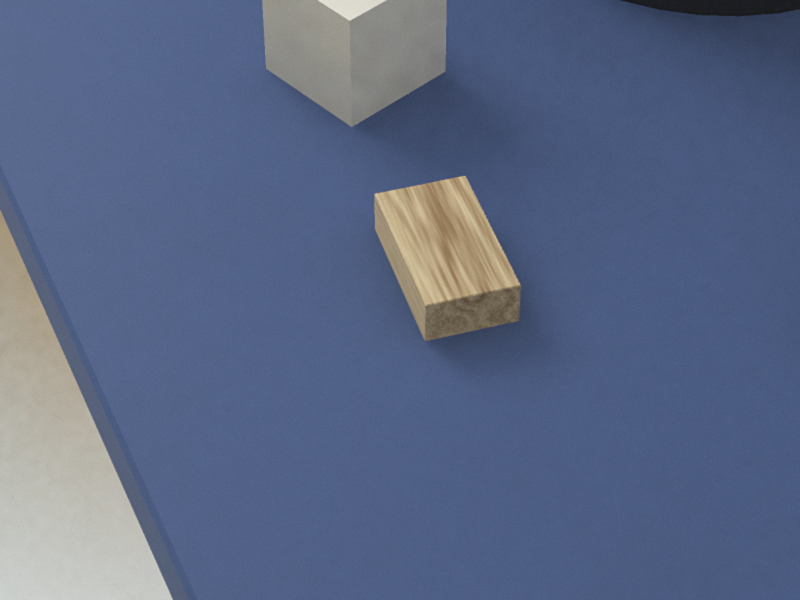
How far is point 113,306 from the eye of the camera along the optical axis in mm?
770

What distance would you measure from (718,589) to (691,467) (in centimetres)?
5.2

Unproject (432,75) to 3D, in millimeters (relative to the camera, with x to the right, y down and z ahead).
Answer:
(13, -91, 864)

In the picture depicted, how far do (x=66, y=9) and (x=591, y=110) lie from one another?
22.8cm

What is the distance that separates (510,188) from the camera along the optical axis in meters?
0.817

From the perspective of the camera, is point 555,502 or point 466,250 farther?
point 466,250

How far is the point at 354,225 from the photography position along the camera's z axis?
801 millimetres

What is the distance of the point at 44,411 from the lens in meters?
1.971

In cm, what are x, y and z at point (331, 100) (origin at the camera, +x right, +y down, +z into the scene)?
(-2.7, -7.9, 84.5)

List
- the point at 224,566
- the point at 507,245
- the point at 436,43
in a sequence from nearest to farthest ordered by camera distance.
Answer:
the point at 224,566 < the point at 507,245 < the point at 436,43

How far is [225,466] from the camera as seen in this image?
0.714 meters

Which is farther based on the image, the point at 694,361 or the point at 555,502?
the point at 694,361

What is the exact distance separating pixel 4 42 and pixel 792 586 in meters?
0.406

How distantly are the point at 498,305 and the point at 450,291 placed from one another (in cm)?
1.9

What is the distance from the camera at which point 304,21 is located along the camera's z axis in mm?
831

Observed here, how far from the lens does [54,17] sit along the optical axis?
2.939 ft

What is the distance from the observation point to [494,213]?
2.645 ft
